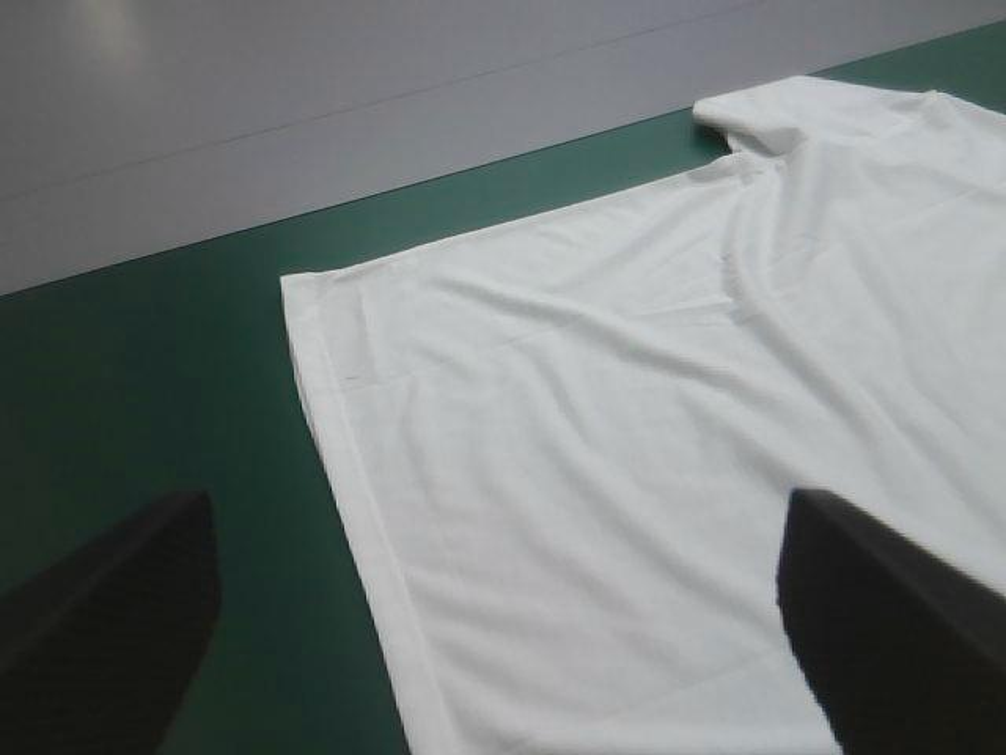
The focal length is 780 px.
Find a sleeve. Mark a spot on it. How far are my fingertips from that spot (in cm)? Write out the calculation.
Where the fingertips would meet: pixel (506, 543), depth: about 12.0 cm
Sleeve: pixel (766, 118), depth: about 67.3 cm
Ahead = object depth - fingertip depth = 67.3 - 12.0 = 55.3 cm
Right of the fingertips: about 23.0 cm
Down from the fingertips: about -22.1 cm
Straight-line distance = sqrt(ahead^2 + right^2 + down^2) = sqrt(55.3^2 + 23.0^2 + (-22.1)^2) = 63.8 cm
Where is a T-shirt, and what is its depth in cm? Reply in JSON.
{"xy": [571, 408], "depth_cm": 48.8}
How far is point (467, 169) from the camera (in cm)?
67.9
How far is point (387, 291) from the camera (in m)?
0.576
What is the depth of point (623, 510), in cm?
43.5
